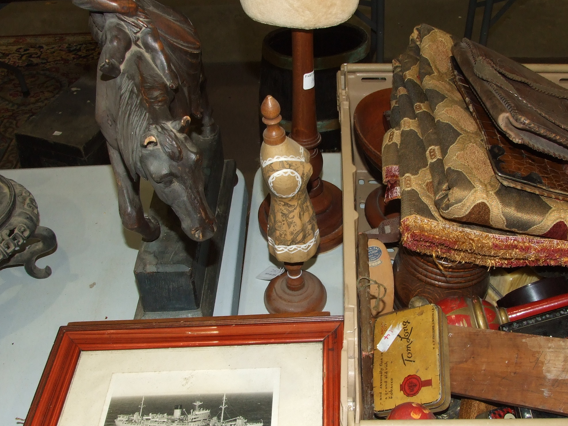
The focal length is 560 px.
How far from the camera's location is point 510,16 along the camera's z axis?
3165mm

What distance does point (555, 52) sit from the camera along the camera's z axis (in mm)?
2880

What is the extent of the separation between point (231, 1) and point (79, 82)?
166 centimetres

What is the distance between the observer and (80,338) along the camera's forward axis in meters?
1.03

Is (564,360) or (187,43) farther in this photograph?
(187,43)

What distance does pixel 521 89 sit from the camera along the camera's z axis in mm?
936

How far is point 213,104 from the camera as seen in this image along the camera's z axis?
274cm

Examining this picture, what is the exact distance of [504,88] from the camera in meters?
0.89

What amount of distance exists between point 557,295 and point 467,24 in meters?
1.41

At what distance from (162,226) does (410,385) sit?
1.85 feet

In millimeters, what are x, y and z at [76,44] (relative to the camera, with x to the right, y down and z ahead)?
(-1118, -908, 3196)

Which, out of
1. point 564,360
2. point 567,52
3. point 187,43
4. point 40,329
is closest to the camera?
point 564,360

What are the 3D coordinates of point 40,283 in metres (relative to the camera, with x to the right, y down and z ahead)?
(-0.53, 0.16, 1.28)

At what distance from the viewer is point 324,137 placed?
1.87m

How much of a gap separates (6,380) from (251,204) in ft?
2.21

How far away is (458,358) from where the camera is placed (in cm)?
84

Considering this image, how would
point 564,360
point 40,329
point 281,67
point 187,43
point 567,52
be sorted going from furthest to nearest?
point 567,52, point 281,67, point 40,329, point 187,43, point 564,360

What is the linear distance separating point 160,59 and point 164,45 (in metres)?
0.03

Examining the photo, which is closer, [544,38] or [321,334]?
[321,334]

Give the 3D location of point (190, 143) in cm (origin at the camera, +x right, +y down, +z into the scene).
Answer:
(-13, -10, 80)

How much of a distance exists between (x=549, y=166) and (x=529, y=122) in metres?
0.12

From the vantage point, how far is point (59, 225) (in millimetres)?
1406

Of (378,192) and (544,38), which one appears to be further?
(544,38)
